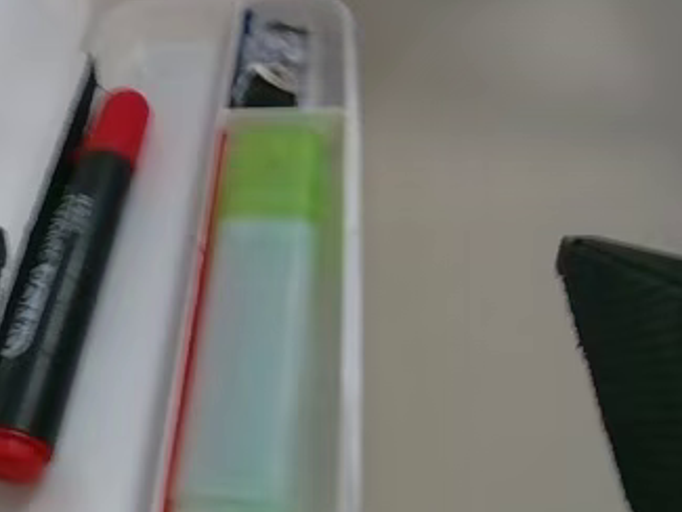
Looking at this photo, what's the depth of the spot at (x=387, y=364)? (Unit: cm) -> 19.4 centimeters.
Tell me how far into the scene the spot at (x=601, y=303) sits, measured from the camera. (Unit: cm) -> 9.8 centimeters.
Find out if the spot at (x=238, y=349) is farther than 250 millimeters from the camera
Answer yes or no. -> No.
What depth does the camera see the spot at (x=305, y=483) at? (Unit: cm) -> 17.5 centimeters.
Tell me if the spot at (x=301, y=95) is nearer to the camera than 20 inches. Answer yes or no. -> Yes.
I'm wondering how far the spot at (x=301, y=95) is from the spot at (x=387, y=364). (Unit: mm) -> 92 millimeters.
